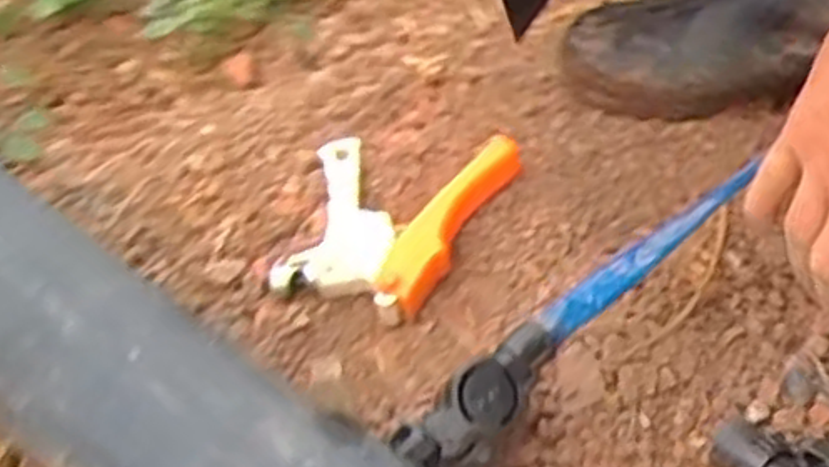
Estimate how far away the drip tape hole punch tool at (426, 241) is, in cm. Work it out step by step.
Edges: (270, 291), (517, 145)
Actual span parallel to the image plane ≈ 16.5 cm
Span in pixels = √((517 - 270)² + (291 - 145)²) = 287 px
Focal length ≈ 1000 px
Distance from the camera = focal length × actual span / span in pixels = 1000 × 16.5 / 287 = 57.5 cm
